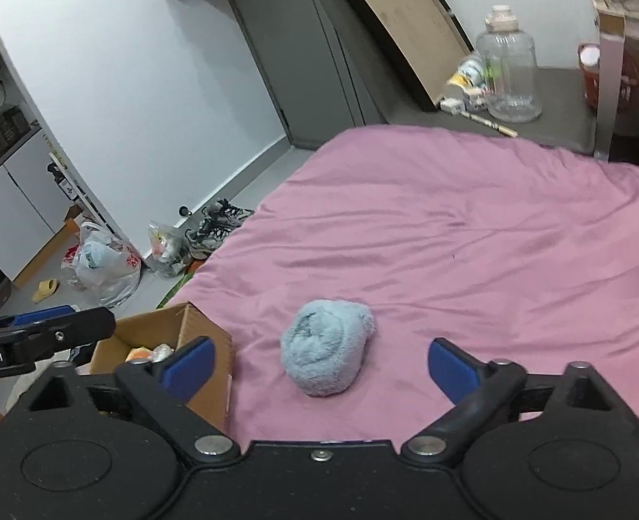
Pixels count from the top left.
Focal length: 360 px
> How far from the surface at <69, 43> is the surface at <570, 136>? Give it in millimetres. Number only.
1509
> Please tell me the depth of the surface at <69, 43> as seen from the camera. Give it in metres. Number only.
0.893
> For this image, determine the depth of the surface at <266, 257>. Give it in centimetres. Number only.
52.6
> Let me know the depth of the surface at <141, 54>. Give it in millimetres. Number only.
1121
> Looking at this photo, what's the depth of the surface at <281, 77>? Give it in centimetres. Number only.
149.8
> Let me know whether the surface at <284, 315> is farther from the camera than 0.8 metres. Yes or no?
no
